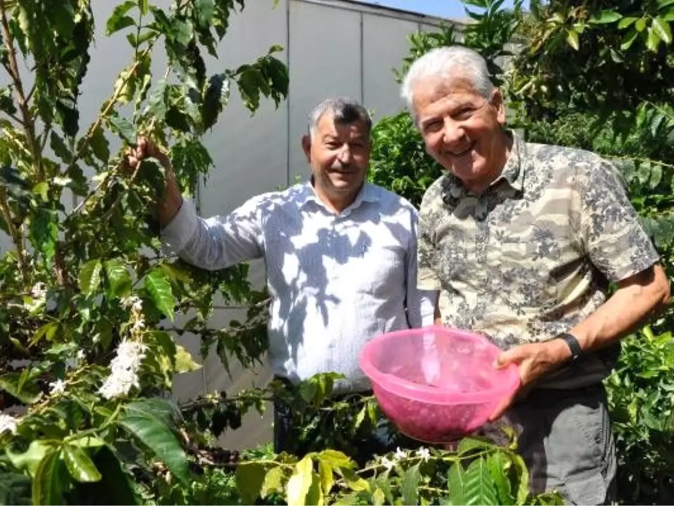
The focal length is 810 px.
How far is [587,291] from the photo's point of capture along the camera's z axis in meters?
1.64

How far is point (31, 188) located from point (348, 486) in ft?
2.50

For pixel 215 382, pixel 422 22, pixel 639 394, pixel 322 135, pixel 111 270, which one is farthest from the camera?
pixel 422 22

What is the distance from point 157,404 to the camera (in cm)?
104

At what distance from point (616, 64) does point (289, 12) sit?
95.0 inches

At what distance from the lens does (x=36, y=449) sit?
87cm

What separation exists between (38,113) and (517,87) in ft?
6.78

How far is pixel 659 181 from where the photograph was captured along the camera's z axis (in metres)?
2.89

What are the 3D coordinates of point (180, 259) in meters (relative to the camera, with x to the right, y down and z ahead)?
(-0.41, 0.02, 2.12)

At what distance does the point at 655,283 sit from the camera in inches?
62.2

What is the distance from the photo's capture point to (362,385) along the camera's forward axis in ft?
6.90

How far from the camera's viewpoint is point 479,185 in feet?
5.55

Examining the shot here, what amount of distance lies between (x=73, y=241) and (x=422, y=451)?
847 mm

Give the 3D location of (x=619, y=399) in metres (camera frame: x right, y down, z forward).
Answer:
(0.90, 0.47, 2.57)

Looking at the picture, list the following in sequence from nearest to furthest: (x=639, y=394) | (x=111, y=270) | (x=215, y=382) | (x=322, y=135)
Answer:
(x=111, y=270)
(x=322, y=135)
(x=639, y=394)
(x=215, y=382)

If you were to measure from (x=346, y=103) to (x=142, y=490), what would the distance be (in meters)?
1.09

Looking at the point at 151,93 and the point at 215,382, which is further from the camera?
the point at 215,382

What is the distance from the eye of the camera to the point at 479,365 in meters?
1.69

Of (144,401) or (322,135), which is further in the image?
(322,135)

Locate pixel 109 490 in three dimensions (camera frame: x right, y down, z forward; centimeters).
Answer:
(-25, 26, 90)

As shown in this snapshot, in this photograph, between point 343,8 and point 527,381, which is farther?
point 343,8

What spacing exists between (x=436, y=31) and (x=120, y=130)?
15.3 feet

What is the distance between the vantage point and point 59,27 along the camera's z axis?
124 cm
